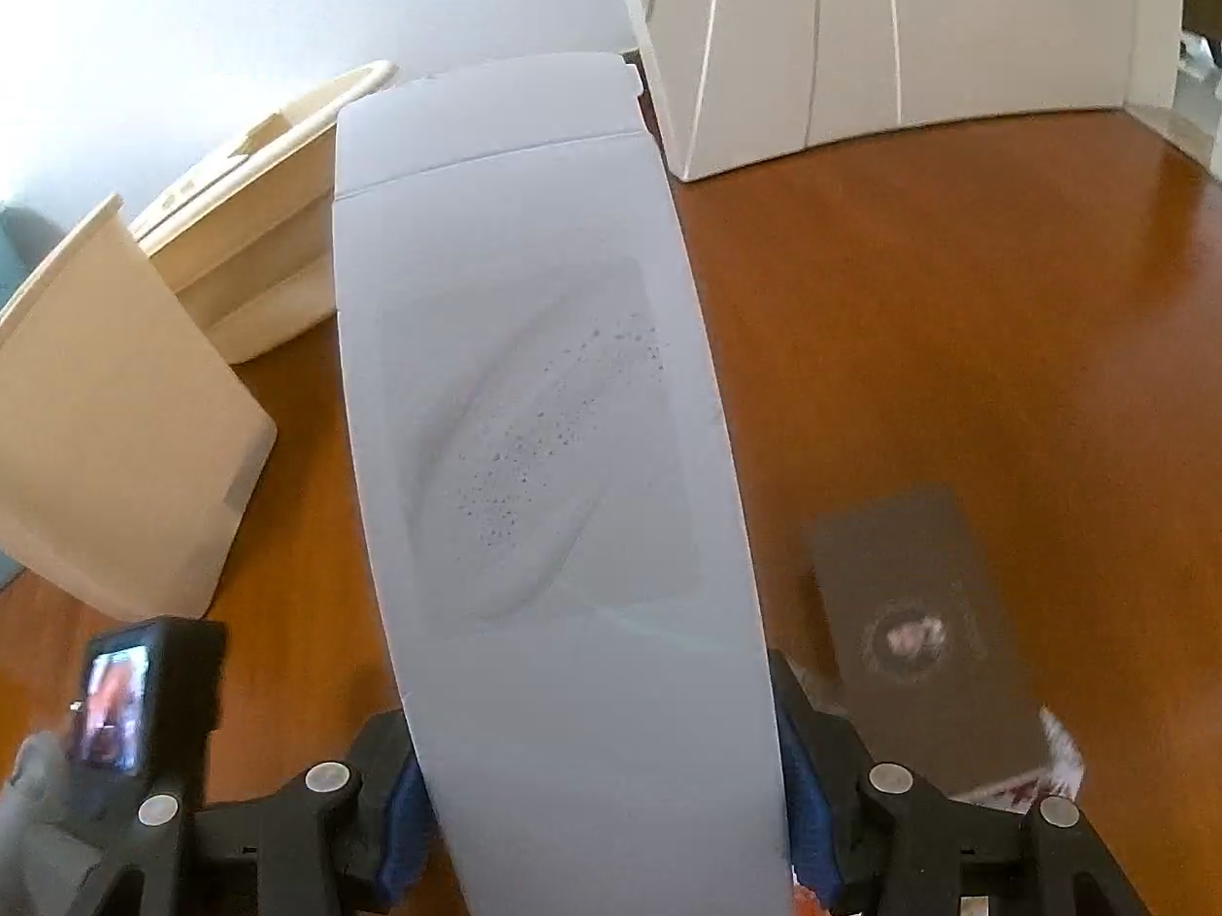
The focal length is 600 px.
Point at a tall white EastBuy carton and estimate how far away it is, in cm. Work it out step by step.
Location: (539, 476)
Endpoints: (382, 617), (749, 548)
Size in pixels = sqrt((749 - 382)^2 + (617 - 548)^2) = 373 px
Real size: about 5.8 cm
Depth = focal length * real size / size in pixels = 600 * 5.8 / 373 = 9.3 cm
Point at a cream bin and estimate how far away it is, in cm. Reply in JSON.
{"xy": [98, 445], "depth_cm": 27.5}
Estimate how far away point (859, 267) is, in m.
0.39
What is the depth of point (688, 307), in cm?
9.0
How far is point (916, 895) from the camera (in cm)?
5.3
